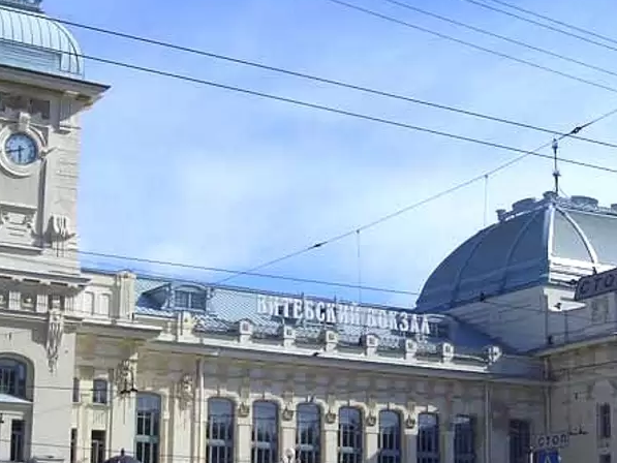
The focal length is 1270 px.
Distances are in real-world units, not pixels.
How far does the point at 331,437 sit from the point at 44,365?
17.8 metres

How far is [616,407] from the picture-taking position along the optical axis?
69558mm

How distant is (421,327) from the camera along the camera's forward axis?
76592 millimetres

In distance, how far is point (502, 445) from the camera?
7222 cm

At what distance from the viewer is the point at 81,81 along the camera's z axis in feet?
194

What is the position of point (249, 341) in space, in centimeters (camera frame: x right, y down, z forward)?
(-304, 568, 6559)

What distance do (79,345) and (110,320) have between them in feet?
6.15

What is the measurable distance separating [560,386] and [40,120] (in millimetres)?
33858

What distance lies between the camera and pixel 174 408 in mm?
62347

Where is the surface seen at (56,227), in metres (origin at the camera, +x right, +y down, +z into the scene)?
(-11.34, -0.16, 57.34)

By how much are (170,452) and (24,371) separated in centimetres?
932

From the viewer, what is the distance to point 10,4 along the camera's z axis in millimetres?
58951

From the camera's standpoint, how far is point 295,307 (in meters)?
73.1

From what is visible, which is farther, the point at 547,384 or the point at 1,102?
the point at 547,384

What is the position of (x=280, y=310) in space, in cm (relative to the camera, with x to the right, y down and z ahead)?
(-159, 451, 7242)

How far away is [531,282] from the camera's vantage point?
7643 centimetres

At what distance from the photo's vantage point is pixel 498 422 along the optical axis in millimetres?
72440

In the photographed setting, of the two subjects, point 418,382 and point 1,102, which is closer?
point 1,102

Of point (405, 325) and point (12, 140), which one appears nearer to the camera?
point (12, 140)

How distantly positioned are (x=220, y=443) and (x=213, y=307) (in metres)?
8.46

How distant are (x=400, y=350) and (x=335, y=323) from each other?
4411 millimetres
